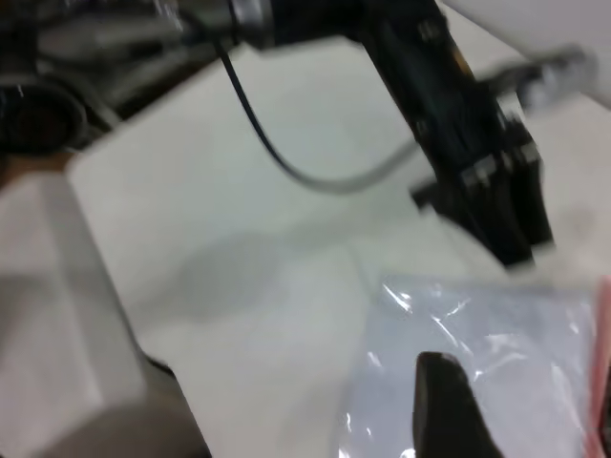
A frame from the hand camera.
Along the viewing direction, how far away is the spot at [598, 53]? About 25.1 inches
Along the viewing direction, how far away is the spot at [273, 226]? About 28.2 inches
Along the viewing direction, how far away is the spot at [412, 412]? About 21.6 inches
